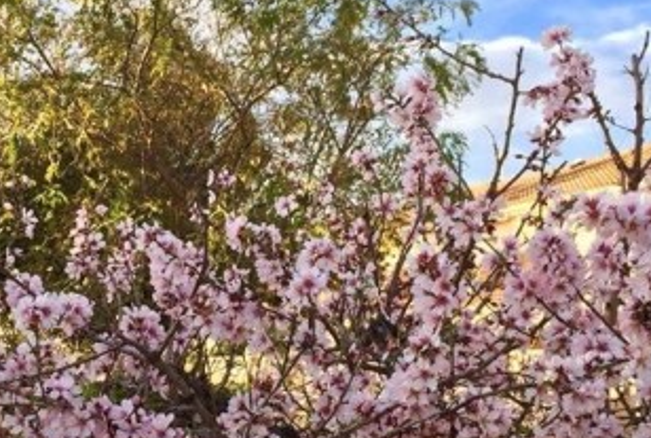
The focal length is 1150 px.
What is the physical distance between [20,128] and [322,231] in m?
5.28

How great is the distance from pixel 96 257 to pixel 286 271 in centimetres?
89

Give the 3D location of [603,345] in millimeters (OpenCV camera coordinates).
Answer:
(611, 281, 2571)

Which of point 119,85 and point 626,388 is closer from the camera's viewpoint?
point 626,388

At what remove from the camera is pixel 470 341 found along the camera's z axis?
318 centimetres

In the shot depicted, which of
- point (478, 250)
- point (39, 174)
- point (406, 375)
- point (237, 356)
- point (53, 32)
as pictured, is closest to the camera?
point (406, 375)

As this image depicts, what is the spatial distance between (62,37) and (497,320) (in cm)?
797

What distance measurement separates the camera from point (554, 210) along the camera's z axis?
3358 millimetres

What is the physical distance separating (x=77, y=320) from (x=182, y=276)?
0.52 metres

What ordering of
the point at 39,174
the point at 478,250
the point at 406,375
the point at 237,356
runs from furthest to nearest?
the point at 39,174 → the point at 237,356 → the point at 478,250 → the point at 406,375

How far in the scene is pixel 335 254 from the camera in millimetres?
3115

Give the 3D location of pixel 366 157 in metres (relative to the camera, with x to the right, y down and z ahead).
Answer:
(0.15, -0.22, 4.19)

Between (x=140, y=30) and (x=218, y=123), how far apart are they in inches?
45.7

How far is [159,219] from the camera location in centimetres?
1048

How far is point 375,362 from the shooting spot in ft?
10.5

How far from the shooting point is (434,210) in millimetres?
3475

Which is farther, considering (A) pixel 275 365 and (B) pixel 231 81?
(B) pixel 231 81

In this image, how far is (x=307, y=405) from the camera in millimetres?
3579

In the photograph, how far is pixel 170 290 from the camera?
3.23m

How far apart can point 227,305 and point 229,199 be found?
5.63 metres

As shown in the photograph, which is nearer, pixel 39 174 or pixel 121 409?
pixel 121 409

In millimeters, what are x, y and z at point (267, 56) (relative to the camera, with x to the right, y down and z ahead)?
(-535, -1478, 10599)

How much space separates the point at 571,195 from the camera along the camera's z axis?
11.0 feet
